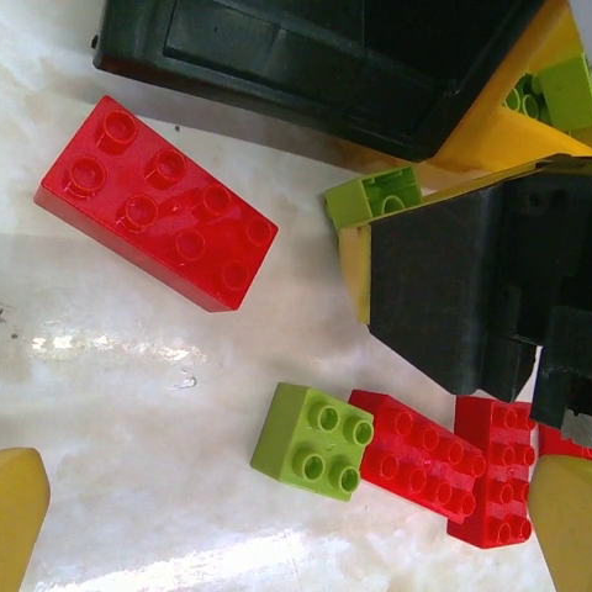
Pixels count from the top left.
Prompt: Suppose the lime lego near (315, 440) stays put and the larger red lego near (157, 204) gets nudged toward it. Seen from the camera, does the larger red lego near (157, 204) slide right or left?
Response: right

Prompt: Sweeping your gaze up the frame from its lower edge, which would you notice first, the larger red lego near (157, 204) or the lime lego near (315, 440)?
Response: the lime lego

Prompt: Held up as a printed transparency and seen from its reverse side, which side of the larger red lego near (157, 204) would the lime lego near (315, 440) be on, right or left?
Response: left

Prompt: Pulling a blind down over this picture from the top, which disappears first: the lime lego near (315, 440) or the larger red lego near (157, 204)?
Response: the larger red lego

Prompt: If the camera had to face the orange bin near (490, 130) squarely, which way would it rotate, right or left?
Response: right

